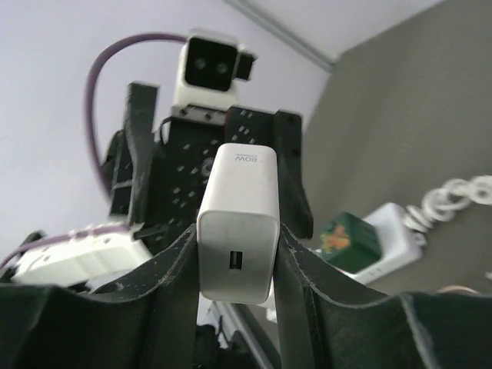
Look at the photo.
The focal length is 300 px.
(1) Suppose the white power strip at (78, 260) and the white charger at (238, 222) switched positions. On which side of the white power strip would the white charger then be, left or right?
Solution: left
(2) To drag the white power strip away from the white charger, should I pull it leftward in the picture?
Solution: yes
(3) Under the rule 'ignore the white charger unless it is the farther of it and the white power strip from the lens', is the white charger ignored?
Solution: yes
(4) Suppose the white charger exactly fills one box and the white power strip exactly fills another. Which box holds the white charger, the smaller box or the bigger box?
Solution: the smaller box
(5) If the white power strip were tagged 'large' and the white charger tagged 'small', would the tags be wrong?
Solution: no
